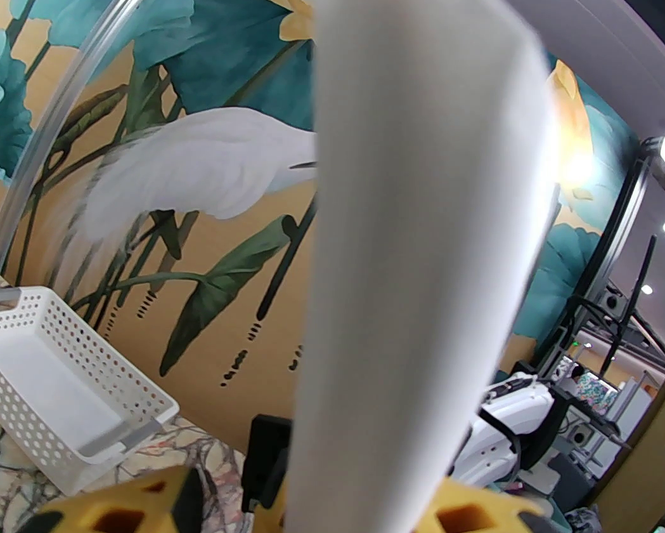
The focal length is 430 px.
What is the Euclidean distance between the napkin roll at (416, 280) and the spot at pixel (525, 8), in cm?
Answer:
248.8 centimeters.
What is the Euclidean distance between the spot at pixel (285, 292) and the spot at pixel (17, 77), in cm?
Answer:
59.3 centimeters.
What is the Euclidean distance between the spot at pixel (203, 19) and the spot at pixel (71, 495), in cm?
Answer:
76.0 centimeters.
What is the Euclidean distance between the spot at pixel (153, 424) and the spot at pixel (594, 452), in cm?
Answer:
429.4 centimeters.
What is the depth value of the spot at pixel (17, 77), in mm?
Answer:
482 millimeters.
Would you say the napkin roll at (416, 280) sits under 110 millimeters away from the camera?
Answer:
Yep.
